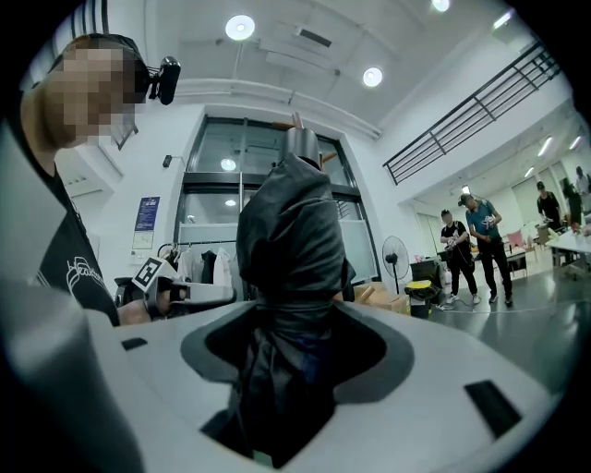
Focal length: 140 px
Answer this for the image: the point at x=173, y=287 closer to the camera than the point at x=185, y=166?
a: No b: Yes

b

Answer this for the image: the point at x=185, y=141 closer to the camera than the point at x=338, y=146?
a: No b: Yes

b

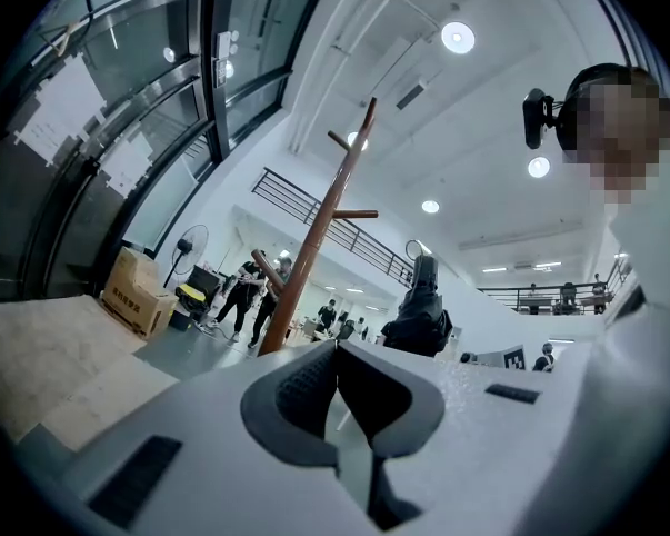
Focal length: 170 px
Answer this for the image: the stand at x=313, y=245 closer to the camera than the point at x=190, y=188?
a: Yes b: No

a

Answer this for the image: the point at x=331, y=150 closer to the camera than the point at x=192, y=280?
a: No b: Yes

a

